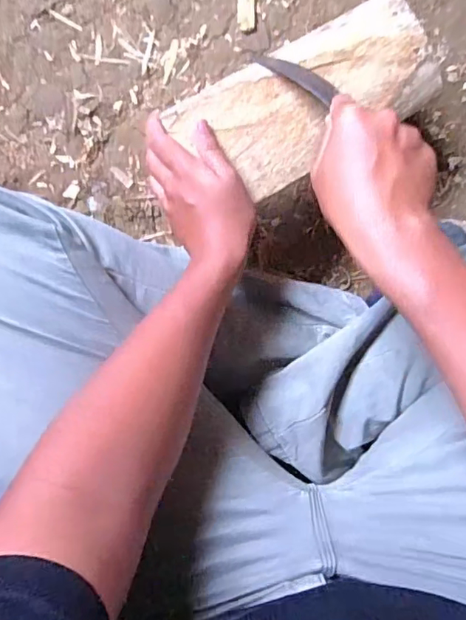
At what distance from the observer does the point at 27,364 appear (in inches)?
15.42

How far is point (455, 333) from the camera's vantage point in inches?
12.37

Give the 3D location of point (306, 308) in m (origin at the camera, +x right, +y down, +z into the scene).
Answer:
(0.078, -0.002, 0.546)

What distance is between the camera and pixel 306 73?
0.49 meters

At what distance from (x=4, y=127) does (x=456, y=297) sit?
521 mm

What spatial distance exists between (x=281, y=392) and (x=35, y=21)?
0.49 metres

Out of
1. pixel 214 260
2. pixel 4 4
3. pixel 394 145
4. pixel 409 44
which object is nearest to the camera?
pixel 394 145

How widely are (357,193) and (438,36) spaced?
420 millimetres

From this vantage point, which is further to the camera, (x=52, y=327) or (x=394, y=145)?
(x=52, y=327)

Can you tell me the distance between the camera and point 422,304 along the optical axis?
1.059ft

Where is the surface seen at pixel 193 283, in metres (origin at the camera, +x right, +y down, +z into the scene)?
(-0.031, -0.021, 0.419)

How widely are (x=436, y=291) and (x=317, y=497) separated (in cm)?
20.4

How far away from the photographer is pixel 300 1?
0.62 meters

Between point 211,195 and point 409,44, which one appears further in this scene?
point 409,44

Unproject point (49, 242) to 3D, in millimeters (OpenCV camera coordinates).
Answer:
(-142, -52, 407)

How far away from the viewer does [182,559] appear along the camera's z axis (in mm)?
371

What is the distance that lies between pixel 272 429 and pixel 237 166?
0.817 ft

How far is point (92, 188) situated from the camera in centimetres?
60.7

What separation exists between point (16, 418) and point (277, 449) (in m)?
0.23

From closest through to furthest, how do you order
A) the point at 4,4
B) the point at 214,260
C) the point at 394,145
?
the point at 394,145
the point at 214,260
the point at 4,4

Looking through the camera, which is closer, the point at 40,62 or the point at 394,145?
the point at 394,145

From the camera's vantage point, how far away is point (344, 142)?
1.197ft

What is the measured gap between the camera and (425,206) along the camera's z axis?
345mm
